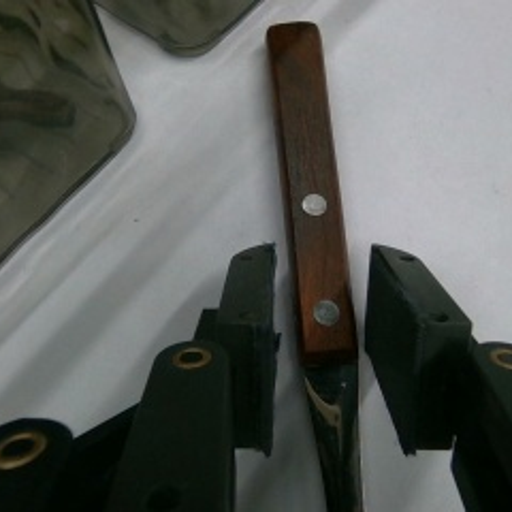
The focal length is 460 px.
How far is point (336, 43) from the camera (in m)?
0.144
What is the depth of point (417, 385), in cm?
7.2
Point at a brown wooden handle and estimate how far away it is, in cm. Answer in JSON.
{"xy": [310, 195], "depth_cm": 11.3}
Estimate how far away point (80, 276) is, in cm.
11.5
